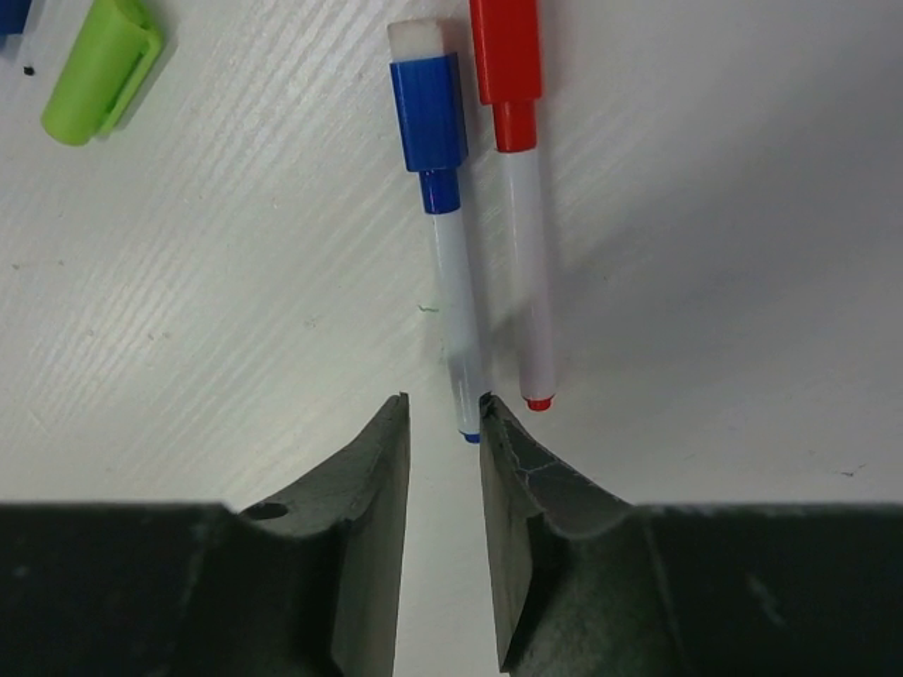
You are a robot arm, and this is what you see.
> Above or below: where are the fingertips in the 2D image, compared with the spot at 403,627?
Above
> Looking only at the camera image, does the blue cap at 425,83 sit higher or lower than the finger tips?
Higher
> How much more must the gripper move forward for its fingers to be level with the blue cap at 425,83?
About 0.032 m
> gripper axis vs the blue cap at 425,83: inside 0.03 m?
Nope
